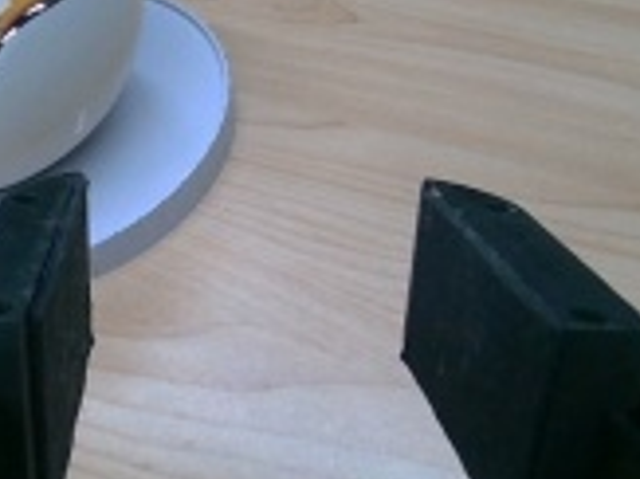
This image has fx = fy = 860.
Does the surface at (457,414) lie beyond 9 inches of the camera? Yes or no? No
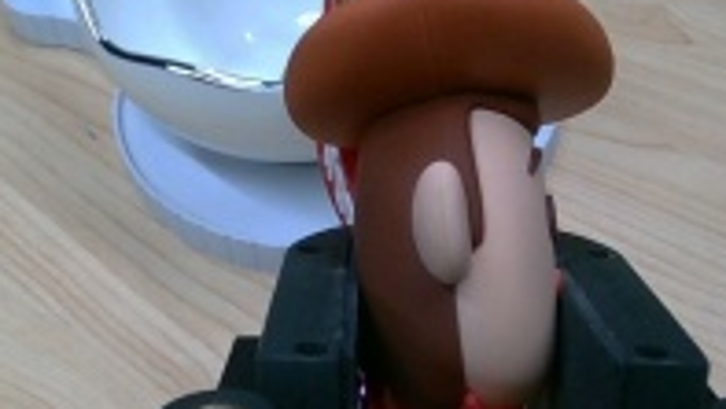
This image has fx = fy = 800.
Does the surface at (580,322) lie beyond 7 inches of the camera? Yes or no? No
